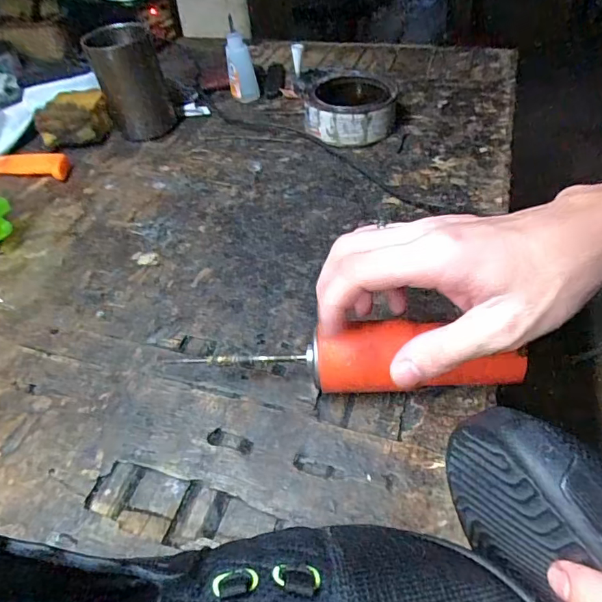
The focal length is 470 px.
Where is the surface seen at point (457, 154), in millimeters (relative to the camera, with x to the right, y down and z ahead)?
(167, -157, 500)

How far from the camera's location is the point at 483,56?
2.199ft

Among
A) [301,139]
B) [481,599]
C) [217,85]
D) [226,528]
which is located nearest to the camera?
[481,599]

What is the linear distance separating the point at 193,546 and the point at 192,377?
0.112 metres

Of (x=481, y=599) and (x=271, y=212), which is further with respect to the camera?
(x=271, y=212)

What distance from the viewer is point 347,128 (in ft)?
1.673

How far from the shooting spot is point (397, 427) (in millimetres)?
293

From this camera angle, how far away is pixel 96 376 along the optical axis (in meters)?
0.339

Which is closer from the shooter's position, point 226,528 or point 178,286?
point 226,528

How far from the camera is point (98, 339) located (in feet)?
1.191

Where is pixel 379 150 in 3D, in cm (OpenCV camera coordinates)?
(8.7, -16.7, 52.1)

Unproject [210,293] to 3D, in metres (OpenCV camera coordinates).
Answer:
(-0.075, -0.007, 0.389)

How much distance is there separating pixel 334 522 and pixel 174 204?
1.141 ft

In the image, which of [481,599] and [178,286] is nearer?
[481,599]

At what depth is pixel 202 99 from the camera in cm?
63.5

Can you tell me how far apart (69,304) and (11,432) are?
4.61 inches

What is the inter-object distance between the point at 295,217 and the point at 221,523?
10.98 inches

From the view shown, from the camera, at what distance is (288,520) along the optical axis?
0.851 ft

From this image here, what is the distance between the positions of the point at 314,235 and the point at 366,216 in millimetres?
56

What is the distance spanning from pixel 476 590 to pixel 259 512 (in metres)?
0.122

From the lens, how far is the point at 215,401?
0.315 m

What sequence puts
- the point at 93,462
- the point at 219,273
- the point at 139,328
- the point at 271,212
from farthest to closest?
the point at 271,212 > the point at 219,273 > the point at 139,328 > the point at 93,462

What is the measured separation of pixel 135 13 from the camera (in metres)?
0.751
